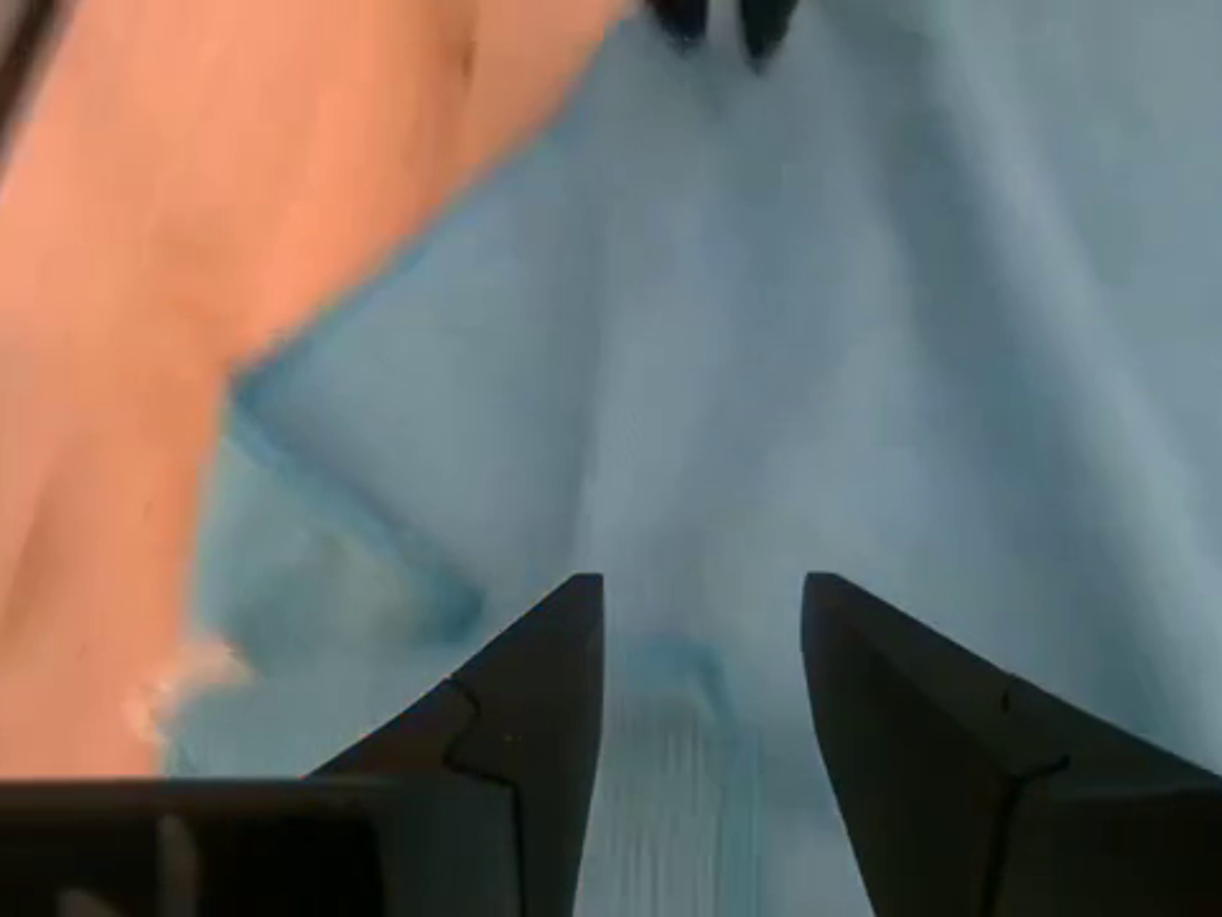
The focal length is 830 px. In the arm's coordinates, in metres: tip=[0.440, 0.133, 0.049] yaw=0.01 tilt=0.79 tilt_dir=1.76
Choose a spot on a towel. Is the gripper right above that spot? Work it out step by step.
Towel: pixel (668, 727)
Where the gripper would land: (748, 677)
Gap right in the image ~ -0.016 m
Gap up in the image ~ -0.009 m
Image right, in the arm's axes = (cos(yaw), sin(yaw)) = (cos(0.01), sin(0.01)) = (1.000, 0.010)
Image up, in the arm's axes = (-sin(yaw), cos(yaw)) = (-0.010, 1.000)
Move = gap right * image right + gap up * image up = -0.016 * (1.000, 0.010) + (-0.009) * (-0.010, 1.000) = (-0.016, -0.009) m
Goal = tip + move = (0.440, 0.133) + (-0.016, -0.009) = (0.424, 0.124) m
Distance to move = sqrt((-0.016)**2 + (-0.009)**2) = 0.018 m
Lined up (within 0.02 m)? 0.018 < 0.02, so yes
